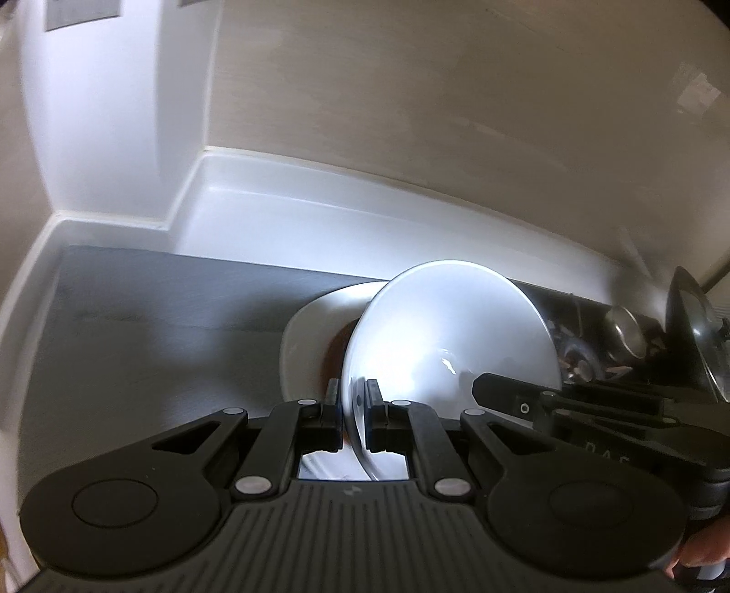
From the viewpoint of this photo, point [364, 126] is 351mm away.
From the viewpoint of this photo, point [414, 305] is 155mm away.
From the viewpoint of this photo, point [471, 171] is 409mm away.
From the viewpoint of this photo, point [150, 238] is 281mm away.
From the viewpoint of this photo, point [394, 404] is 103mm away.
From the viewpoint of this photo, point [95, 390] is 213mm away.
